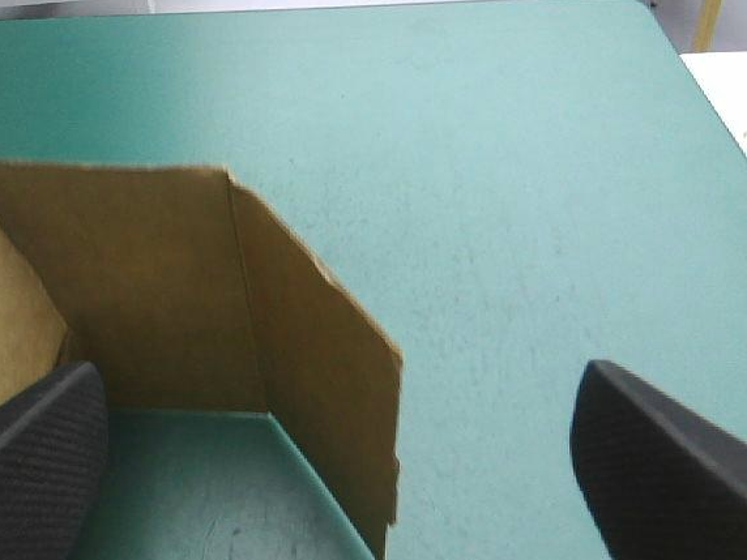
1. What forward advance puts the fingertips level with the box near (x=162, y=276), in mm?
The forward distance from the fingertips along the gripper's axis to the box is 174 mm.
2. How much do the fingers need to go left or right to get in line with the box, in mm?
The lateral move that lines the hand up with the box is 79 mm left.
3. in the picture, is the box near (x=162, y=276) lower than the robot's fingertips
No.
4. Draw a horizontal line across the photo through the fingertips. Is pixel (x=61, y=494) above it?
No.
